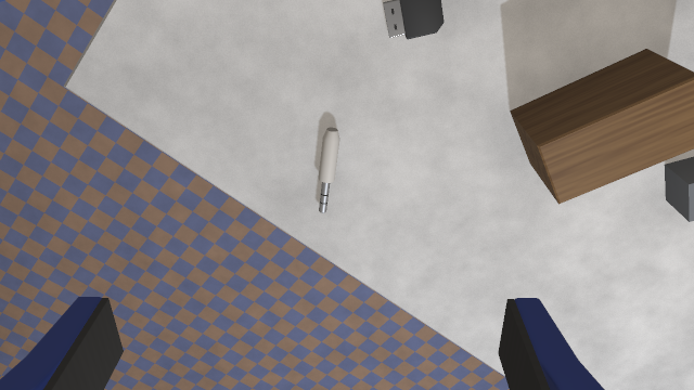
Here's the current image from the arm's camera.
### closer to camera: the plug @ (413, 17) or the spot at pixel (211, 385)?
the plug @ (413, 17)

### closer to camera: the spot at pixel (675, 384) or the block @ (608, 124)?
the block @ (608, 124)

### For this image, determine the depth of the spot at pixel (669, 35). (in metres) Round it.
0.38 m

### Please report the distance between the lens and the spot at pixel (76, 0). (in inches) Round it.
38 in

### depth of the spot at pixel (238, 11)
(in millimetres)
366 mm

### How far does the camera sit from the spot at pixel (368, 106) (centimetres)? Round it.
40 cm

